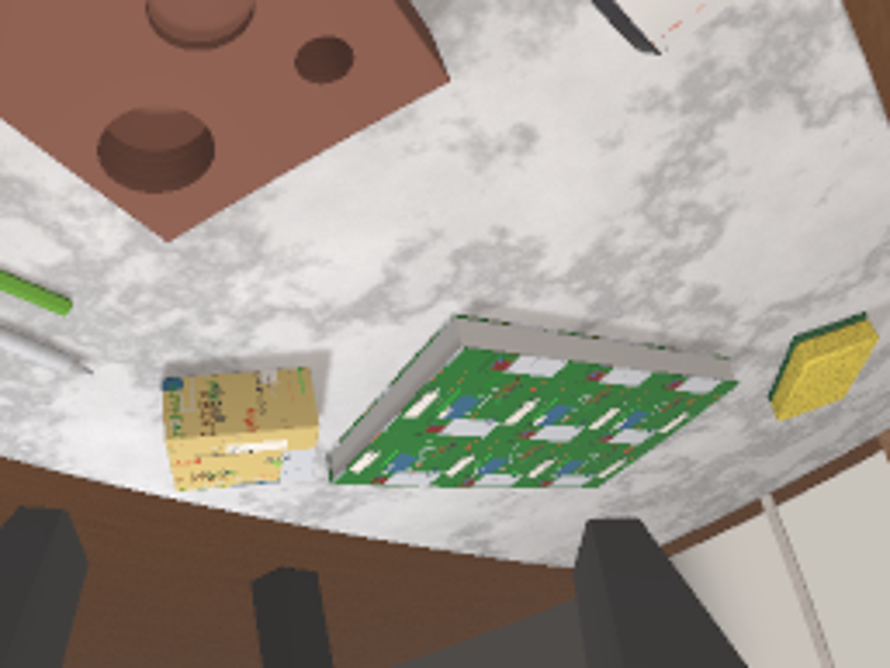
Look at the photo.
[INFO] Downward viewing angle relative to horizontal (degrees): 32
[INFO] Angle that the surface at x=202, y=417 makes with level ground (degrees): 89
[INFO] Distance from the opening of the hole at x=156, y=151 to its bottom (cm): 2.2
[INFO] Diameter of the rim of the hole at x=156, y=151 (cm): 4.0
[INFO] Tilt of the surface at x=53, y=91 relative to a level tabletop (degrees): 0
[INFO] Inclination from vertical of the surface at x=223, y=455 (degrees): 89
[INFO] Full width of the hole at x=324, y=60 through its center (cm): 1.9
